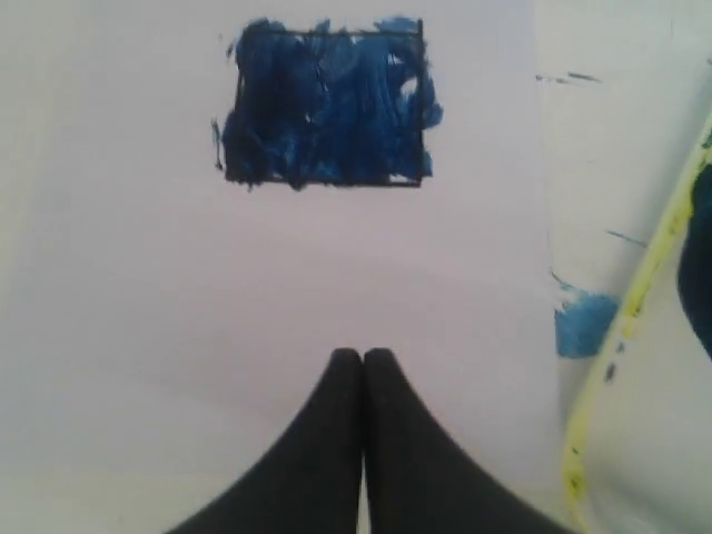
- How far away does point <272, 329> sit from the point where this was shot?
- 21.1 cm.
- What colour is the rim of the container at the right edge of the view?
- The rim is yellow.
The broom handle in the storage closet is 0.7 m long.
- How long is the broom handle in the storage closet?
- The broom handle is 0.7 m long.
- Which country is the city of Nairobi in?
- Nairobi is in Kenya.
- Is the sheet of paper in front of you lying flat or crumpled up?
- It is lying flat.
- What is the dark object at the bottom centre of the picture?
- Your gripper's fingers
